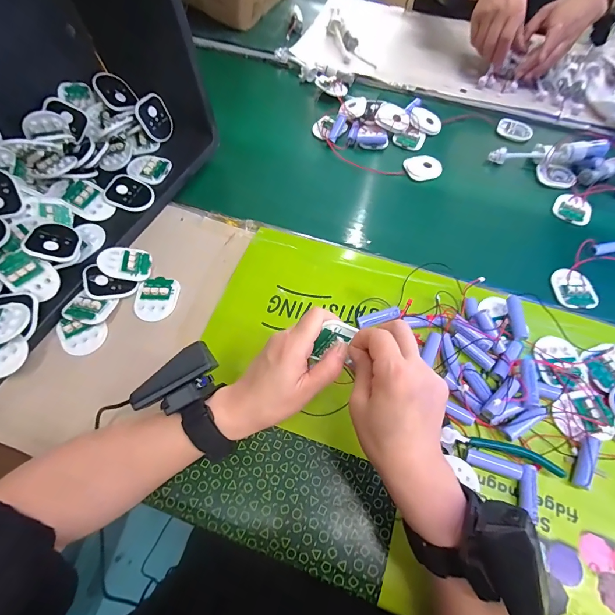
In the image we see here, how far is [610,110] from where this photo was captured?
630 mm

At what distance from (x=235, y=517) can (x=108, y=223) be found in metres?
0.386

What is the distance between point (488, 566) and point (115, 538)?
102.7 centimetres

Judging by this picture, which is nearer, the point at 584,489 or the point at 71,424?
the point at 584,489

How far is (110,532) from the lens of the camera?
90.3 cm

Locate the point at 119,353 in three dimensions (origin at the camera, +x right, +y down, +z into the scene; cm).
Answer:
(-21.2, 5.2, 39.1)

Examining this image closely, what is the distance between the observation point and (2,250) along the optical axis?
38.5 cm

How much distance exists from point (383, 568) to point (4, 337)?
423 millimetres

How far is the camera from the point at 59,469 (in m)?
0.286

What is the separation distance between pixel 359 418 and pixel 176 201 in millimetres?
417

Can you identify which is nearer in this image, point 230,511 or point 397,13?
point 230,511

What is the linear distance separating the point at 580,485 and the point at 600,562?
2.37 inches

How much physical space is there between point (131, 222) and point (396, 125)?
45.4 centimetres

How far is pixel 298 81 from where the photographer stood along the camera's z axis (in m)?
0.692

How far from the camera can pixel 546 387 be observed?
0.370 meters

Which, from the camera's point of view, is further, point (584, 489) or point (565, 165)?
point (565, 165)

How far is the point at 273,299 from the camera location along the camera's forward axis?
0.422 meters

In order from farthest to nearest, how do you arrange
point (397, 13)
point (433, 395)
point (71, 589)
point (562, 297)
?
point (397, 13)
point (562, 297)
point (71, 589)
point (433, 395)

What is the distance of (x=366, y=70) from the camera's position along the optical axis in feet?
2.277

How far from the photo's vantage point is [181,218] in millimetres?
481

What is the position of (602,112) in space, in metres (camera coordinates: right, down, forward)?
(0.547, -0.362, 0.641)

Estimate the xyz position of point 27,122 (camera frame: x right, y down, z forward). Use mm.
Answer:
(-341, -226, 421)

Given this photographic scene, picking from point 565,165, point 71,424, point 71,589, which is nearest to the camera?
point 71,589
